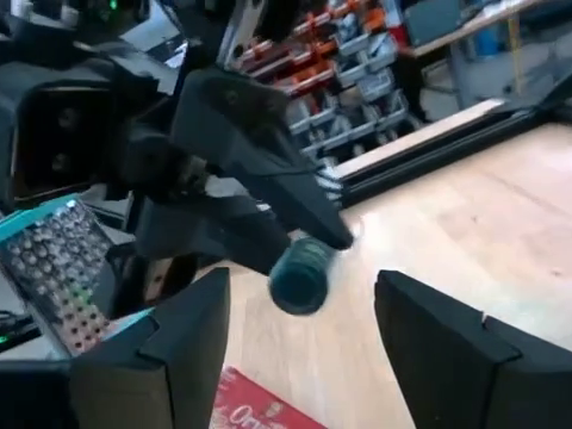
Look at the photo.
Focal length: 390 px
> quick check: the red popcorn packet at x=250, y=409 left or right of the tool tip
To reach the red popcorn packet at x=250, y=409, the hand has to go left.
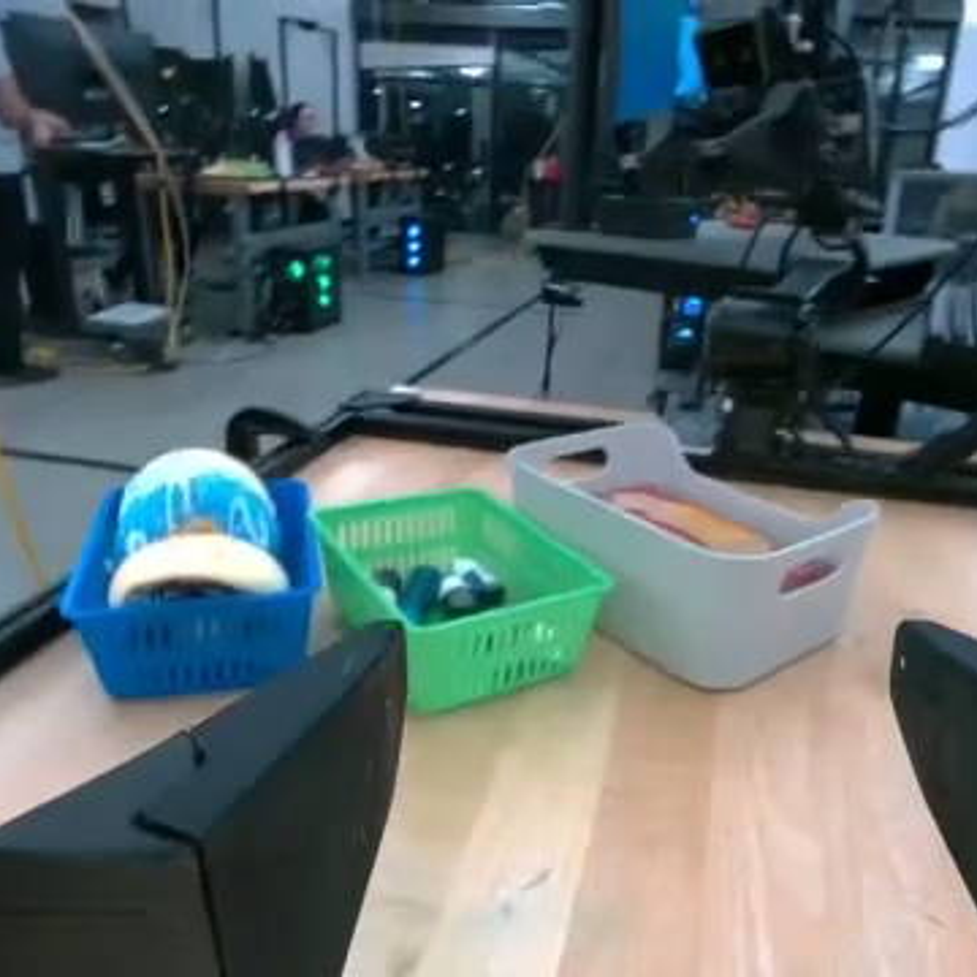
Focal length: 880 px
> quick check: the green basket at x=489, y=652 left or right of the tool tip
To reach the green basket at x=489, y=652, the hand has to go left.
